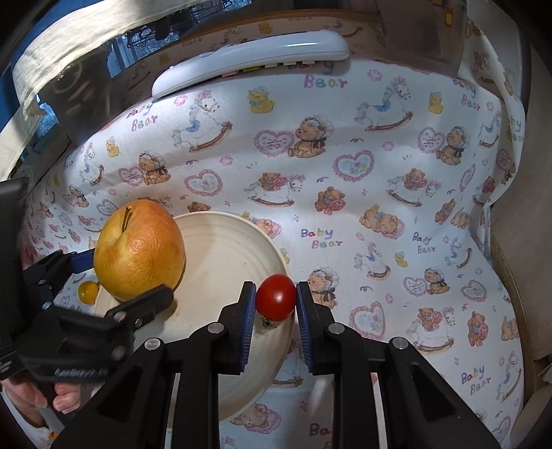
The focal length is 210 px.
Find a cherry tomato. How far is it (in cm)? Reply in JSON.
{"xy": [275, 299], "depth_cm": 10.8}
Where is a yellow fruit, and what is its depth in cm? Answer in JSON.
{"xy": [138, 255], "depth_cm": 12.3}
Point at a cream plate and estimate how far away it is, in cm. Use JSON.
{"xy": [228, 251], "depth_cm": 18.8}
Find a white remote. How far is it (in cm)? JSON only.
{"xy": [242, 55], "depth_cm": 9.0}
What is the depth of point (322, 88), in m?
0.108
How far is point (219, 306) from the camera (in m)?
0.159
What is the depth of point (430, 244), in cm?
19.8
